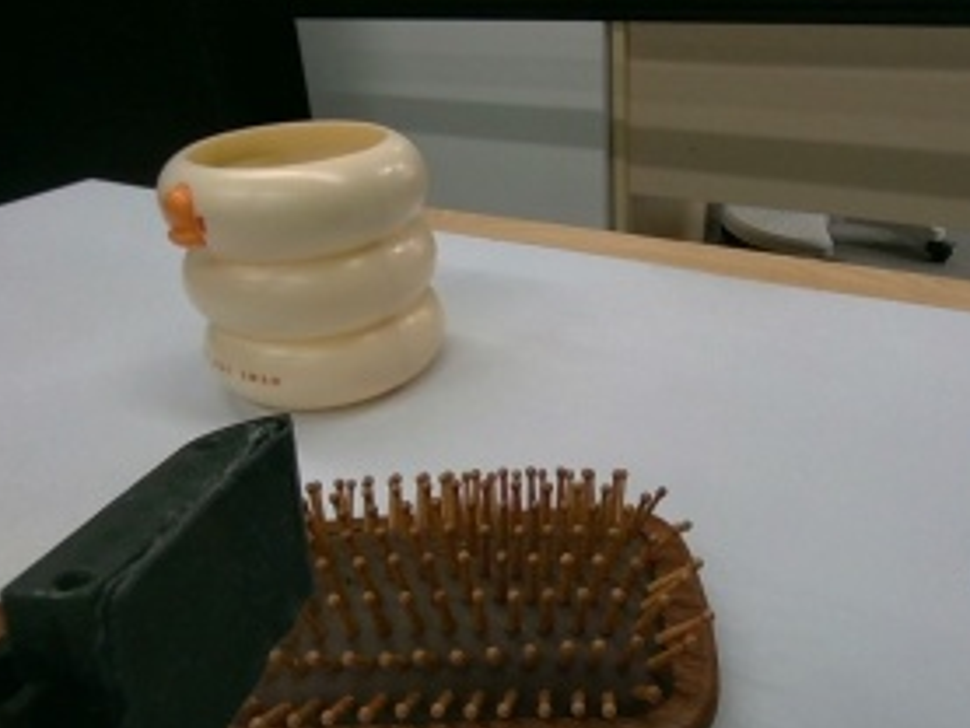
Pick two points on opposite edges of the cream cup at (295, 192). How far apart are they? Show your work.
Real size ≈ 9.5 cm
Edges: (159, 192), (425, 192)
Size in pixels = 425 - 159 = 266 px
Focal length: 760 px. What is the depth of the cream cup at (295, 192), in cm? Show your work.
Distance from the camera = focal length · real size / size in pixels = 760 · 9.5 / 266 = 27.1 cm
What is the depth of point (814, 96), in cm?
130.8
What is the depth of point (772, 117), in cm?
135.9
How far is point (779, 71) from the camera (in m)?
1.307
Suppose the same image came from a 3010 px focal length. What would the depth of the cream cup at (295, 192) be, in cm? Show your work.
Distance from the camera = focal length · real size / size in pixels = 3010 · 9.5 / 266 = 107.5 cm
